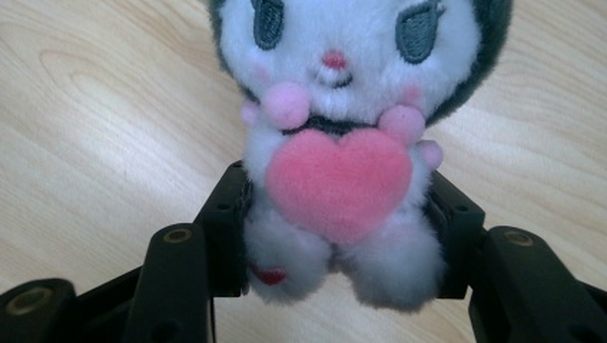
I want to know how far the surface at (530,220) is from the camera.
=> The depth is 0.188m.
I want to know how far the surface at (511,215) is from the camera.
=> The depth is 0.188m.
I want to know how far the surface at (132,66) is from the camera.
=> The depth is 0.183m.
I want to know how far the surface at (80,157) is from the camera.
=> The depth is 0.185m.
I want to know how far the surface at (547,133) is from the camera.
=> The depth is 0.186m.
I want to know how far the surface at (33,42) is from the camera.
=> The depth is 0.182m.
